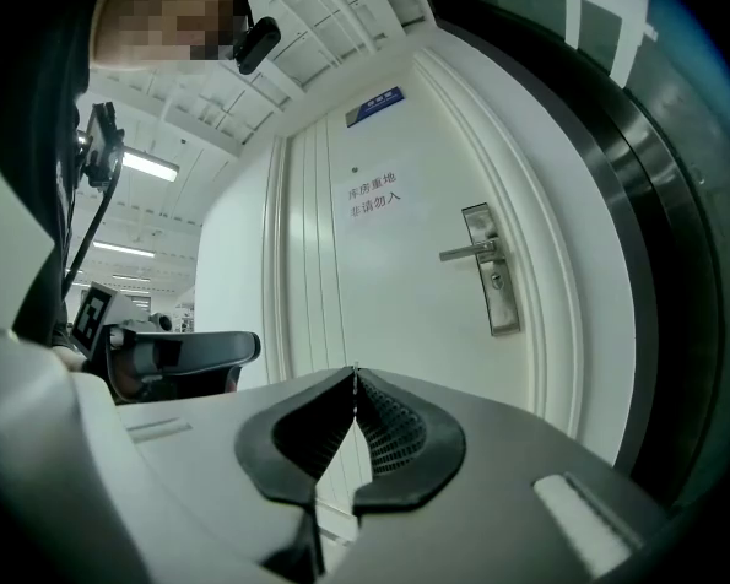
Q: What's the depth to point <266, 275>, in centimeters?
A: 74.9
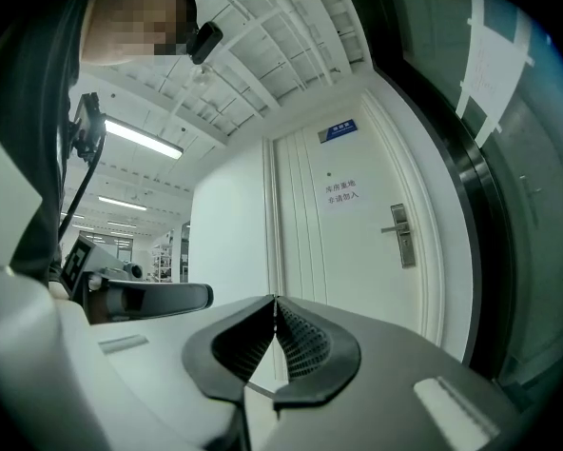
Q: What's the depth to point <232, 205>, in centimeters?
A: 130.4
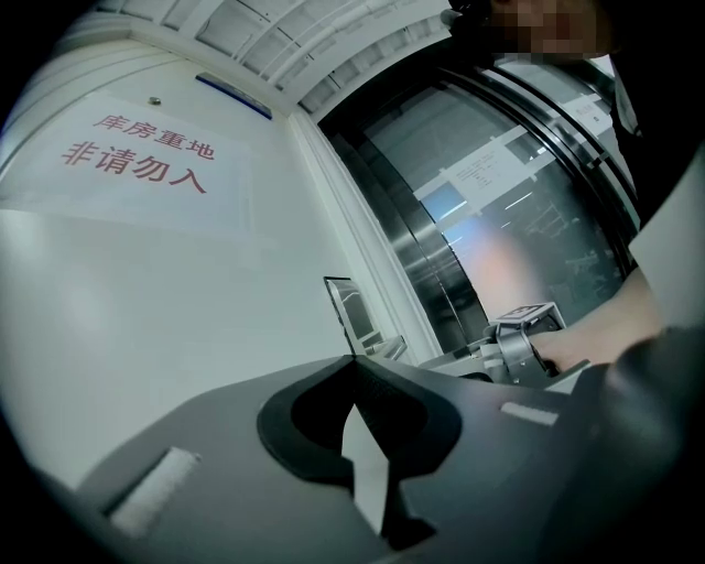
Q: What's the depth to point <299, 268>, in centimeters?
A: 20.9
